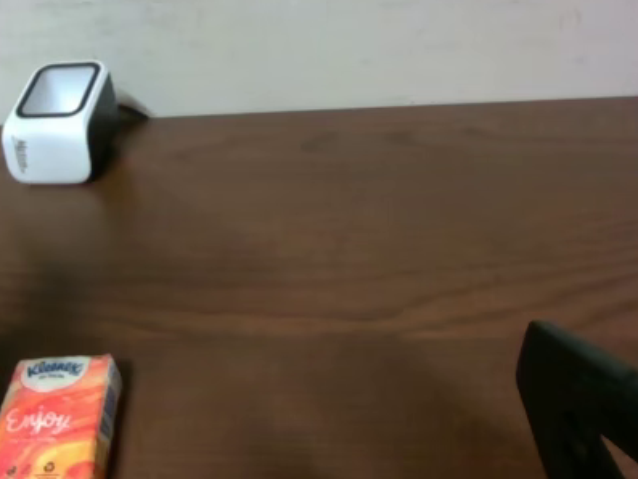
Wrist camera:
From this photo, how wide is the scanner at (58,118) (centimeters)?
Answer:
11.5 cm.
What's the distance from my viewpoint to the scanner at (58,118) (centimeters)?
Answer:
47.7 cm.
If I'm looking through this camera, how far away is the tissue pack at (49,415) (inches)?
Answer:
9.7 in.
